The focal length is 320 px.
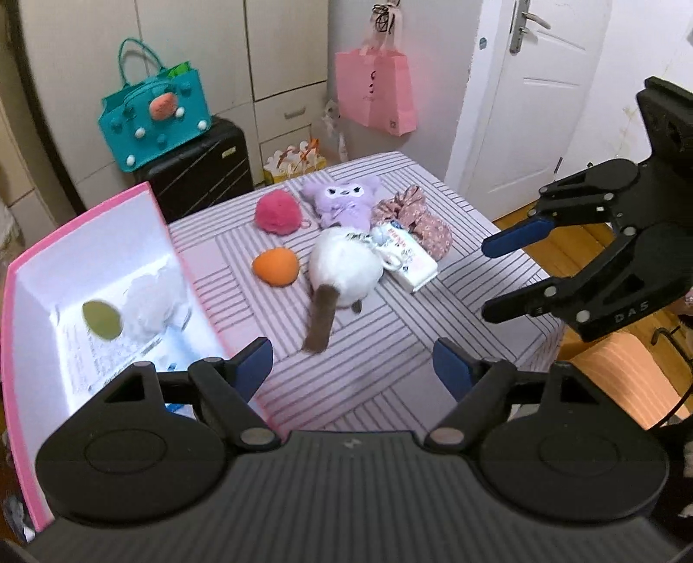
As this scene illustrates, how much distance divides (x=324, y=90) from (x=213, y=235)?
1080 millimetres

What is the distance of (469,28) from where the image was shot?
62.2 cm

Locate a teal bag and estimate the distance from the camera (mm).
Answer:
[155,117], 649 mm

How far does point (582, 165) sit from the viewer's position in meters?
1.301

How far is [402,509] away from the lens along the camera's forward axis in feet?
0.124

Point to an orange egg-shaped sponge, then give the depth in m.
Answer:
[276,265], 0.328 m

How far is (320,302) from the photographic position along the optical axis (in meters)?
0.278

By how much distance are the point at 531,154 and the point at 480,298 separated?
114.8 cm

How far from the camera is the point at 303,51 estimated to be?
3.344 feet

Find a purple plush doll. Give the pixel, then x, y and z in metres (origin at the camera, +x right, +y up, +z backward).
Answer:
(341, 202), at (-0.009, 0.080, -0.392)

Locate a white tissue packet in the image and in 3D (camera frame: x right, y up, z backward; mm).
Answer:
(407, 256), at (63, 12, -349)

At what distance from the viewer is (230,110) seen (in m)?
0.996

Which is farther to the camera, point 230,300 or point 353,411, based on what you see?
point 230,300

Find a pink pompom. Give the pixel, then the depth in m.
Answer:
(276, 212), 0.374 m

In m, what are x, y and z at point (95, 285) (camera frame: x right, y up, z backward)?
(-0.312, -0.022, -0.305)

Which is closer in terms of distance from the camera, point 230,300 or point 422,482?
point 422,482

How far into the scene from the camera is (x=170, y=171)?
0.764 metres

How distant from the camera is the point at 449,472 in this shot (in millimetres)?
46

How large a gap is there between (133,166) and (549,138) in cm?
157.4

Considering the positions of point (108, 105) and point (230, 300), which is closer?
point (230, 300)

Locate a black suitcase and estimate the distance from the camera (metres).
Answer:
[199, 169], 0.829 metres

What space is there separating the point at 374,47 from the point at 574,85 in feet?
2.928

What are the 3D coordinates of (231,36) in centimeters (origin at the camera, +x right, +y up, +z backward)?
(-38.4, 75.0, -79.8)
